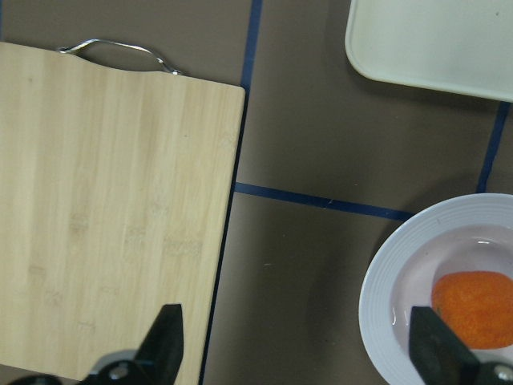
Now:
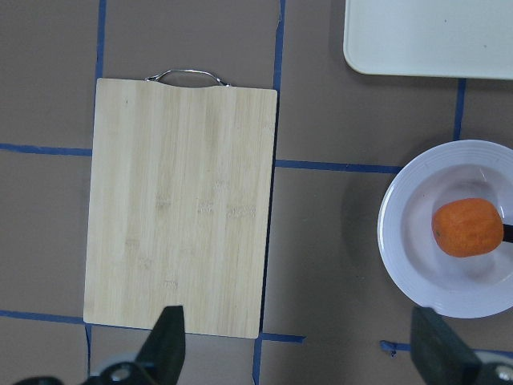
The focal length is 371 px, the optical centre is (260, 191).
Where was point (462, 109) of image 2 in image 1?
[499, 143]
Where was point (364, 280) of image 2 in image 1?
[334, 347]
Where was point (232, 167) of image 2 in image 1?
[175, 188]
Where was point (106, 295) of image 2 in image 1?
[3, 331]
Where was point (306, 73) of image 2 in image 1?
[290, 67]
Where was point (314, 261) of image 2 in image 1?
[273, 318]
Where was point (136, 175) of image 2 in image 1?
[44, 184]
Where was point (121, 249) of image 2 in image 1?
[23, 278]
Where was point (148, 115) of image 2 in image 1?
[62, 102]
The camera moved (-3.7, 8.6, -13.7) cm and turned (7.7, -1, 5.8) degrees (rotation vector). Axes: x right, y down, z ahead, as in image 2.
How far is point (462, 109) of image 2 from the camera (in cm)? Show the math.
Same point in image 1: (499, 143)
Lens distortion: small
Corrected for the turn = (499, 143) rotated by (-7.7, 1, -5.8) degrees = (502, 169)
Parallax in y = 169 − 109 = 60 px
Pixels from centre = 169 − 191 = -22 px
Depth = (focal length × move down − pixels from centre × move ahead) ÷ parallax = (371 × 8.6 − (-22) × (-13.7)) ÷ 60 = (3190.6 − 301.4) ÷ 60 = 2889.2 ÷ 60 = 48.2 cm
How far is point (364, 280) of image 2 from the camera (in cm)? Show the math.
Same point in image 1: (334, 347)
Lens distortion: small
Corrected for the turn = (334, 347) rotated by (-7.7, 1, -5.8) degrees = (365, 401)
Parallax in y = 401 − 280 = 121 px
Pixels from centre = 401 − 191 = 210 px
Depth = (focal length × move down − pixels from centre × move ahead) ÷ parallax = (371 × 8.6 − 210 × (-13.7)) ÷ 121 = (3190.6 − (-2877)) ÷ 121 = 6067.6 ÷ 121 = 50.1 cm
